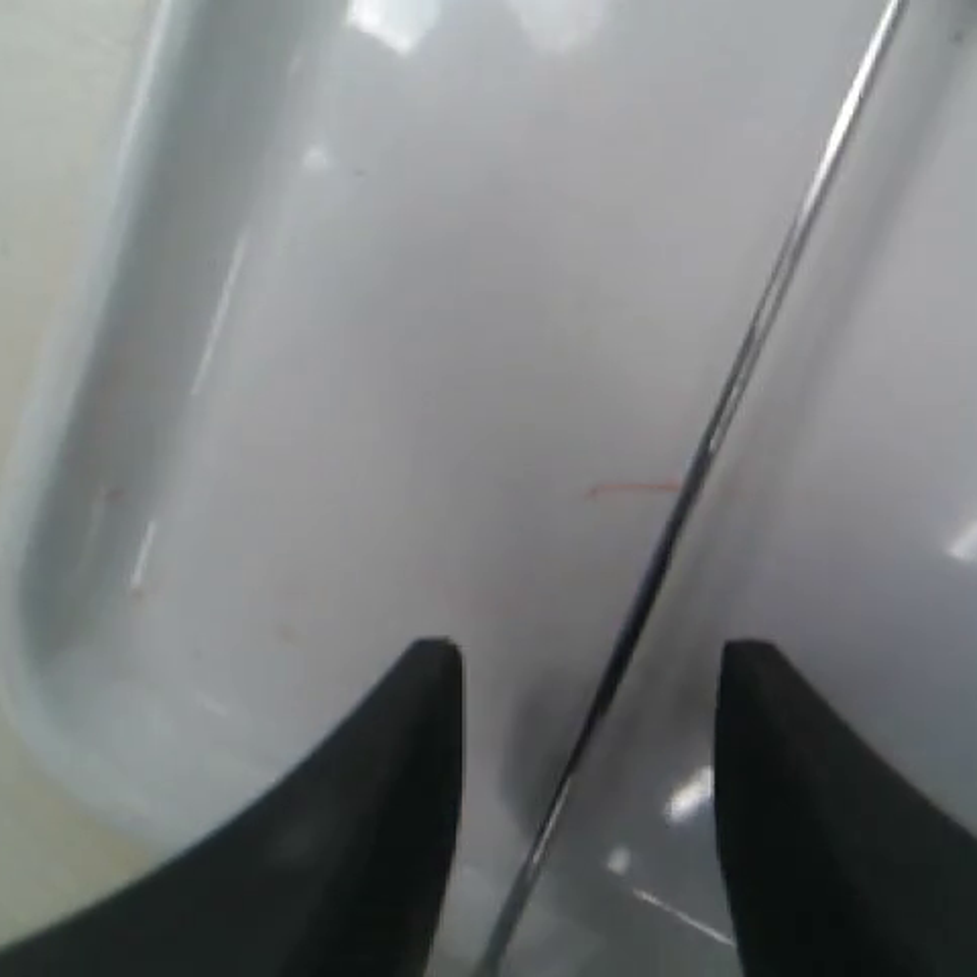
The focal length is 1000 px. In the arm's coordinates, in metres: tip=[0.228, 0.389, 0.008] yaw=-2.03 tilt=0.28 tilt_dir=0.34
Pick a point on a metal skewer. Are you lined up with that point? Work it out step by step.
Metal skewer: pixel (866, 80)
Going straight down, the gripper lands at: (609, 678)
Offset right in the image: about 0.028 m
Offset up in the image: about 0.075 m
Image right, in the arm's axes = (cos(yaw), sin(yaw)) = (cos(-2.03), sin(-2.03)) = (-0.443, -0.896)
Image up, in the arm's axes = (-sin(yaw), cos(yaw)) = (0.896, -0.443)
Move = offset right * image right + offset up * image up = 0.028 * (-0.443, -0.896) + 0.075 * (0.896, -0.443) = (0.055, -0.058) m
Goal = tip + move = (0.228, 0.389) + (0.055, -0.058) = (0.283, 0.331) m
Distance to move = sqrt(0.055^2 + (-0.058)^2) = 0.080 m
Lined up (within 0.02 m)? 0.080 >= 0.02, so no
